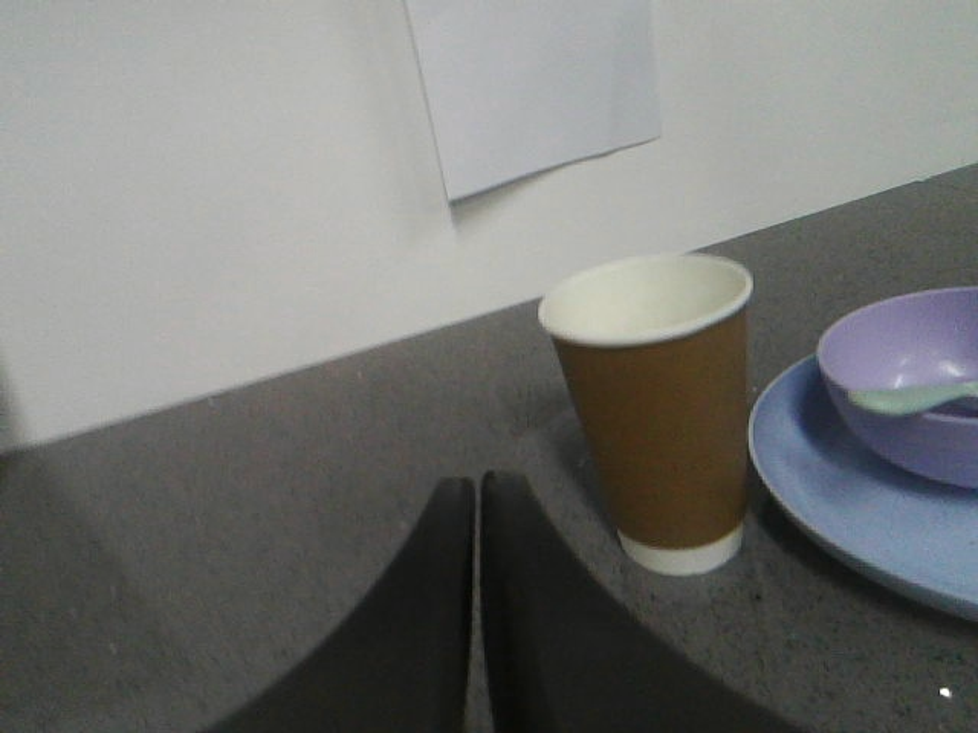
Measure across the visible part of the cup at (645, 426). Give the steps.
True size ~ 13.9 cm
Edges: (645, 257), (645, 568)
Size in the image = 568 - 257 = 311 px
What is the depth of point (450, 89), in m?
0.574
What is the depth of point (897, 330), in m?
0.405
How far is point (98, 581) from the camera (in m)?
0.424
